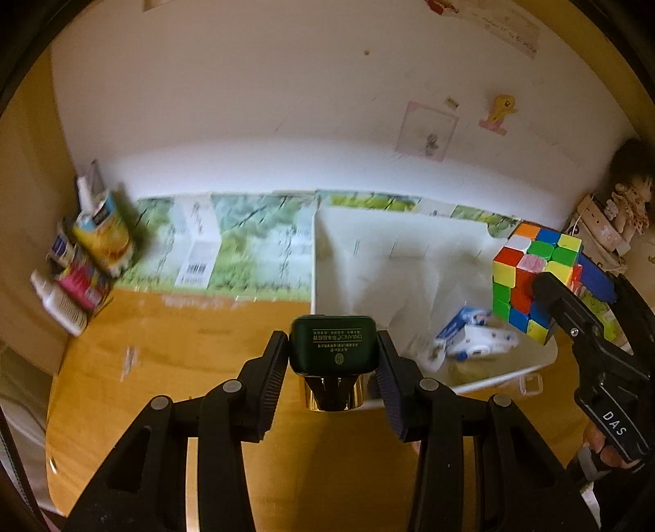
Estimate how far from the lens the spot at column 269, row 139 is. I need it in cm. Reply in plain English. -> From the viewpoint of this photo, the spot at column 269, row 139 is 26.5 cm away.
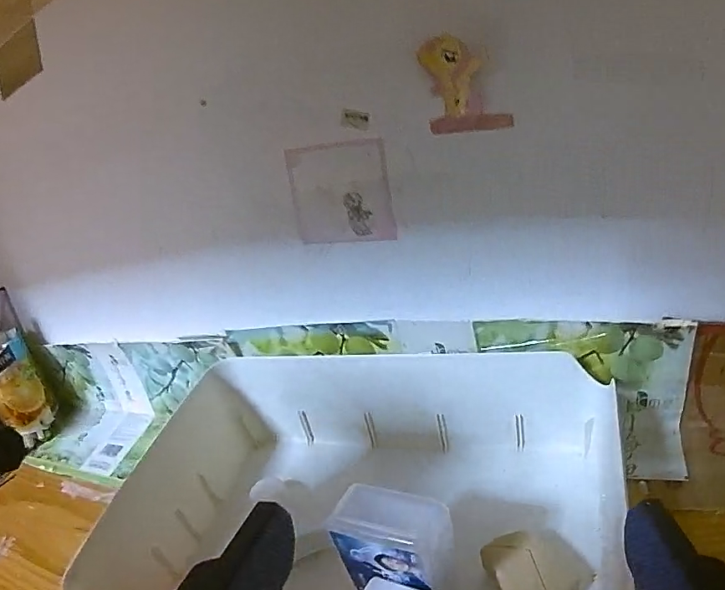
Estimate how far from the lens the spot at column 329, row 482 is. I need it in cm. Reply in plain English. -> From the viewpoint of this photo, the spot at column 329, row 482 is 38.3 cm away.
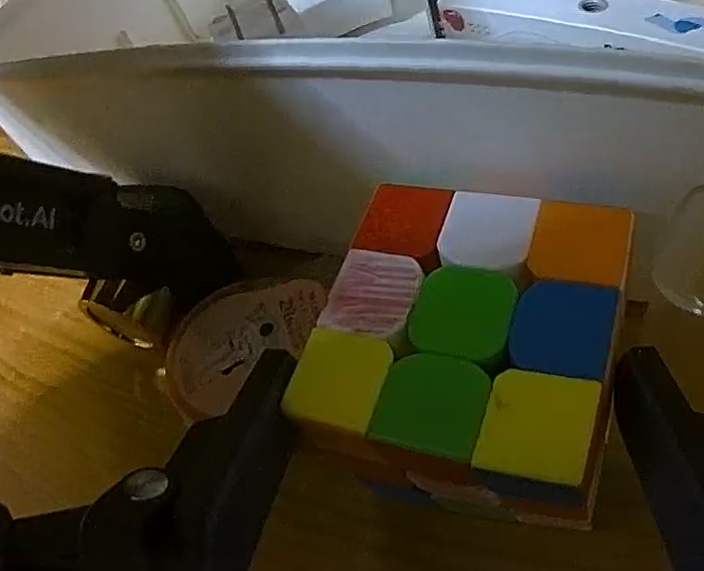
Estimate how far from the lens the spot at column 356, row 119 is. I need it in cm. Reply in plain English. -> From the viewpoint of this photo, the spot at column 356, row 119 is 12.0 cm away.
